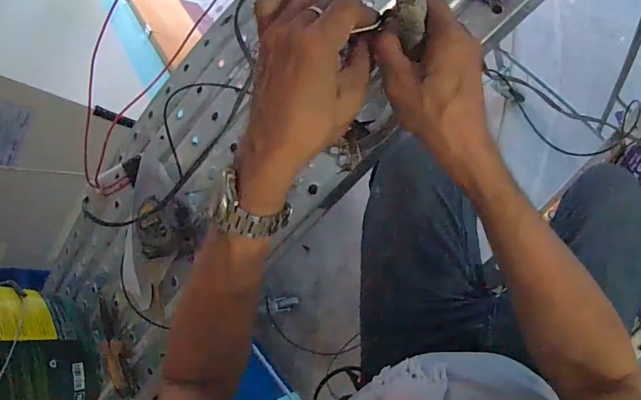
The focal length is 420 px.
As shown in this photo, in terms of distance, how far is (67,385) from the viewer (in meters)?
0.593

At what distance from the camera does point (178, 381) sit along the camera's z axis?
13.75 inches

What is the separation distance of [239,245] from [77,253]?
59.9 centimetres

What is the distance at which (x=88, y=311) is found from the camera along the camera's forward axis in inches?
27.26

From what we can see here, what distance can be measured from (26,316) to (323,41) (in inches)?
25.98

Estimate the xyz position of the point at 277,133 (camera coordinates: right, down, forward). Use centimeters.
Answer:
(-3.1, -4.6, 29.0)

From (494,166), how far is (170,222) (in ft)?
1.431

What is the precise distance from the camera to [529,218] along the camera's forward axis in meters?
0.290

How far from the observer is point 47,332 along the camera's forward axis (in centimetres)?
59.4

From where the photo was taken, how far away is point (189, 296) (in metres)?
0.348

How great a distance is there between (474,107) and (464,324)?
0.331 meters

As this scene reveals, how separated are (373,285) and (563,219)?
299 mm

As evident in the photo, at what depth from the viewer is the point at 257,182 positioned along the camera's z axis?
0.303m

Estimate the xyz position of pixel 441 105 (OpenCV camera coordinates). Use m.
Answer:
(0.084, -0.067, 0.283)

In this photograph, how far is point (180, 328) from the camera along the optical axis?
0.352 m

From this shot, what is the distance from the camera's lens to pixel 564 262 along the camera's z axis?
0.289 meters

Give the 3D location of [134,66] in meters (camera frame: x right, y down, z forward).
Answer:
(-1.071, -0.734, 2.133)
